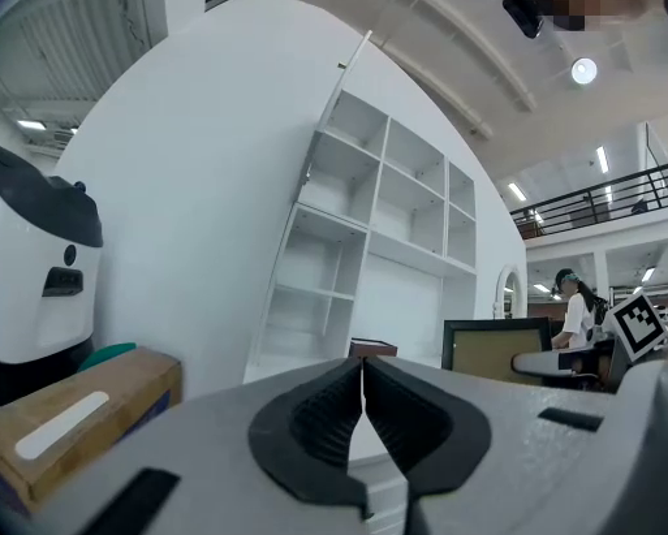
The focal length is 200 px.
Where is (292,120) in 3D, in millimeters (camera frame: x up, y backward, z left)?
(780, -901, 240)

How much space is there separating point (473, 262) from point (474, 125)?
5671 mm

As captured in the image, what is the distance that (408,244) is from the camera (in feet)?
2.430

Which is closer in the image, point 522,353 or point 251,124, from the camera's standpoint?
point 522,353

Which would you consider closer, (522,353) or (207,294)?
(522,353)

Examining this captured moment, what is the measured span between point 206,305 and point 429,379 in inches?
32.06

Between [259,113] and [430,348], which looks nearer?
[259,113]

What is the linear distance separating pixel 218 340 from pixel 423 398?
0.814 meters

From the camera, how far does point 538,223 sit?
10.009ft

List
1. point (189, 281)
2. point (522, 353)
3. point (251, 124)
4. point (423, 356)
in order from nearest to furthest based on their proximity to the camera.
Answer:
1. point (522, 353)
2. point (189, 281)
3. point (251, 124)
4. point (423, 356)

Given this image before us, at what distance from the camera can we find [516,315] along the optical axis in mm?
1504

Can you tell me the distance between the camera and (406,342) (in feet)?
3.230

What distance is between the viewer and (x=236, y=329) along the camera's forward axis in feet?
2.334

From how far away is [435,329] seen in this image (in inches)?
42.04

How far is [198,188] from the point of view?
725mm

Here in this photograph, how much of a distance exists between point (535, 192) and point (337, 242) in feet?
22.126

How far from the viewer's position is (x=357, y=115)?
842mm

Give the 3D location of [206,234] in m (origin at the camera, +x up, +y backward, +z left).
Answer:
(0.126, -0.721, 0.510)

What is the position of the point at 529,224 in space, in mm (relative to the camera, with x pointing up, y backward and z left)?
(999, -3241, -4520)

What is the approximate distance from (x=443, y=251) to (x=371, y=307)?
435 millimetres

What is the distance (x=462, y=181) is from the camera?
3.430 feet

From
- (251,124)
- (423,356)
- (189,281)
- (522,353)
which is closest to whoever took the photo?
(522,353)

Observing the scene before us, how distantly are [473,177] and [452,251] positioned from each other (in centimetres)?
102.7
